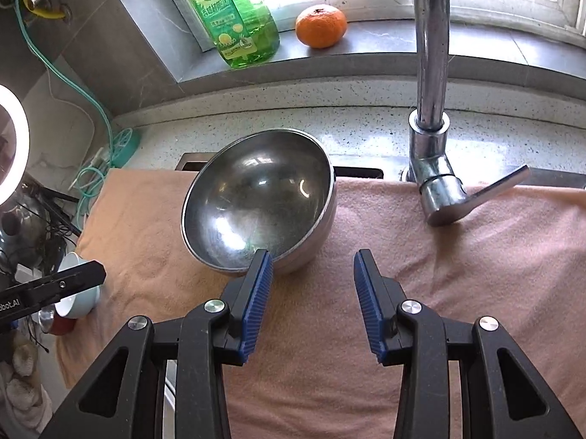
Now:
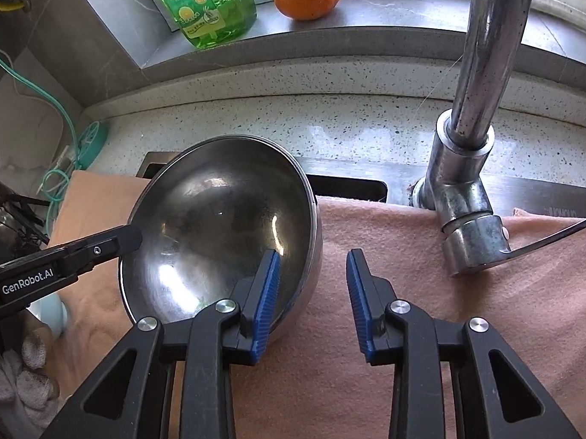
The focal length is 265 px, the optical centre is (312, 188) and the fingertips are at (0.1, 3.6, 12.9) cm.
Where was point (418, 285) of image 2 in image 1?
[406, 233]
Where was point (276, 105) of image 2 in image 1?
[296, 115]
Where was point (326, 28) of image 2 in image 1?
[336, 54]
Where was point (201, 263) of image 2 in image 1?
[248, 215]
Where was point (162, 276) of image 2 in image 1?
[217, 226]
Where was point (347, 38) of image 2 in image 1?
[352, 61]
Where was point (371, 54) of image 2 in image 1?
[370, 74]
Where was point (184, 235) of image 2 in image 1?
[235, 198]
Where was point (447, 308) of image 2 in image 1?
[428, 249]
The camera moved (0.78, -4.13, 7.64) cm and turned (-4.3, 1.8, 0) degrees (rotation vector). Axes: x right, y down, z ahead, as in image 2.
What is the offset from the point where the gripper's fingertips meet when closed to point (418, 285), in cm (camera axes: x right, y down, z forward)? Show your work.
In image 1: (406, 233)
Lens distortion: too large to triangulate
Depth by eye ≈ 15.7 cm
Right of the camera ≈ 7.0 cm
Down from the camera ≈ 6.5 cm
Offset = (right, down, depth) - fingertips = (7.0, 6.5, 15.7) - (0.1, 3.6, 12.9) = (6.9, 2.9, 2.8) cm
Is that point where the fingertips would close? no
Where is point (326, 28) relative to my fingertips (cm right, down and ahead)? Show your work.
In image 1: (336, 54)
Lens distortion: too large to triangulate
Depth by eye ≈ 23.8 cm
Right of the camera ≈ 1.5 cm
Down from the camera ≈ -16.6 cm
Offset = (right, down, depth) - fingertips = (1.5, -16.6, 23.8) - (0.1, 3.6, 12.9) = (1.4, -20.2, 10.9) cm
Is that point where the fingertips would close? no
